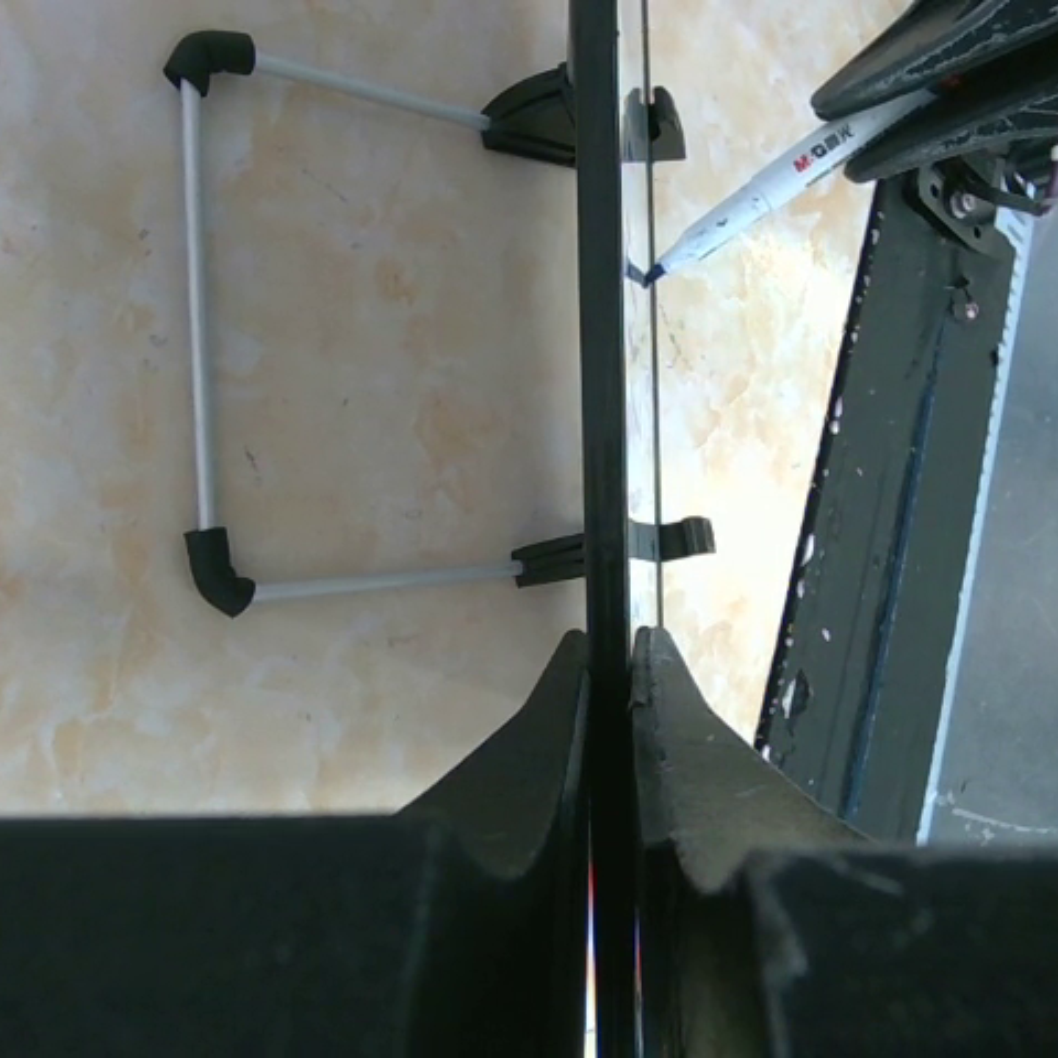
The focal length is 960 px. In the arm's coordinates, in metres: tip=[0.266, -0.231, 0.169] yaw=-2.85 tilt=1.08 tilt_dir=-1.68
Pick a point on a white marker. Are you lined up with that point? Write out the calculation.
White marker: at (825, 148)
Where the gripper would land, going straight down: (294, 628)
Gap right in the image ≈ 0.075 m
Gap up in the image ≈ 0.113 m
Image right, in the arm's axes = (cos(yaw), sin(yaw)) = (cos(-2.85), sin(-2.85)) = (-0.958, -0.287)
Image up, in the arm's axes = (-sin(yaw), cos(yaw)) = (0.287, -0.958)
Move = gap right · image right + gap up · image up = 0.075 · (-0.958, -0.287) + 0.113 · (0.287, -0.958) = (-0.039, -0.130) m
Target = tip + move = (0.266, -0.231) + (-0.039, -0.130) = (0.227, -0.361) m
Length of the move = √((-0.039)² + (-0.130)²) = 0.136 m
Lined up (within 0.02 m)? 0.136 ≥ 0.02, so no
